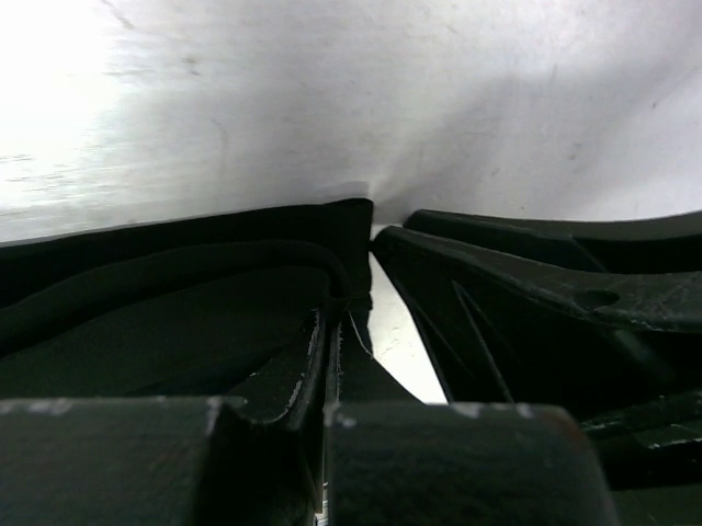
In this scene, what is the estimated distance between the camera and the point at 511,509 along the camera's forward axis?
0.094 feet

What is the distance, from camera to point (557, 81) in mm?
151

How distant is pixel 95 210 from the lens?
0.131 m

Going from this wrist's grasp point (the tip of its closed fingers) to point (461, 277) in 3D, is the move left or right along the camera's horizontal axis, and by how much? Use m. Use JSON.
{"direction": "right", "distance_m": 0.039}

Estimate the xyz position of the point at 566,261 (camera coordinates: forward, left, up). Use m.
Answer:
(0.132, -0.067, 0.002)

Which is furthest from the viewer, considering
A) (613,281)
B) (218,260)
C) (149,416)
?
(218,260)

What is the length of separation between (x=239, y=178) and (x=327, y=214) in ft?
0.110

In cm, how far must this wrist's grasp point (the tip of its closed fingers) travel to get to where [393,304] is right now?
6.4

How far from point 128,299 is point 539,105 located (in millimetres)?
160

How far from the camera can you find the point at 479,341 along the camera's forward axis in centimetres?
13.2

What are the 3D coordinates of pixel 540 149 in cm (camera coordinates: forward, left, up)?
(17.0, -7.6, 4.7)

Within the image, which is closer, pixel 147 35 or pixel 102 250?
pixel 147 35

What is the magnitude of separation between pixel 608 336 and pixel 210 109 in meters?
0.118

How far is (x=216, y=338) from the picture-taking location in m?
0.161

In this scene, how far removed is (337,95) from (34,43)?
0.250 feet

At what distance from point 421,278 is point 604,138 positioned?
4.11 inches

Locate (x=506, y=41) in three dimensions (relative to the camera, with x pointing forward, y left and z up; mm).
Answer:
(135, -50, 72)

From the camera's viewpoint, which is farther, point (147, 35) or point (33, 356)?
point (33, 356)

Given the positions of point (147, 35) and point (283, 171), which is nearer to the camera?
point (147, 35)

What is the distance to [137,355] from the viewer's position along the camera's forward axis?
0.153 metres

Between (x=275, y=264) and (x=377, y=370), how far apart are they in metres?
0.079

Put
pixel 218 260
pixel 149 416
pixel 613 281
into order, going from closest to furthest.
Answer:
pixel 149 416, pixel 613 281, pixel 218 260

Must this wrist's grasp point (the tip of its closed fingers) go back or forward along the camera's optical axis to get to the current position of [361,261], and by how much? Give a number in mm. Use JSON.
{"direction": "forward", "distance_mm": 22}

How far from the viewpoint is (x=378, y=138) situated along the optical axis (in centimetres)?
14.5

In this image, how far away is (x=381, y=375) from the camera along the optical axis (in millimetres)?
89

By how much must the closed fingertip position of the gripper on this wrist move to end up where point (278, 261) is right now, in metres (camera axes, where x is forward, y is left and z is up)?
(0.009, 0.021, 0.020)

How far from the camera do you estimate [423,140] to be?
0.151 meters
